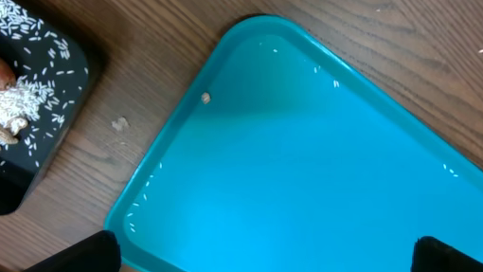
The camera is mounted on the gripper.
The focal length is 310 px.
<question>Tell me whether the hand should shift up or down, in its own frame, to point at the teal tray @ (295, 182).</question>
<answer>Go down.</answer>
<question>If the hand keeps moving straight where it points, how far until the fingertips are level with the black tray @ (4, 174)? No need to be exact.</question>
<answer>Estimated 0.19 m.</answer>
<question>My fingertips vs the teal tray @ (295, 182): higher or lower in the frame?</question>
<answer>The fingertips are lower in the frame.</answer>
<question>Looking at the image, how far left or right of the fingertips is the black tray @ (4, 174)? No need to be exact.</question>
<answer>0.26 m left, approximately.</answer>
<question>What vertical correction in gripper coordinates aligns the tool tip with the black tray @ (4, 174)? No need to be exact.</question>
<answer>It's 0.09 m down.</answer>
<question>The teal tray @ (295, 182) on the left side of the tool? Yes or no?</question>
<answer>No</answer>
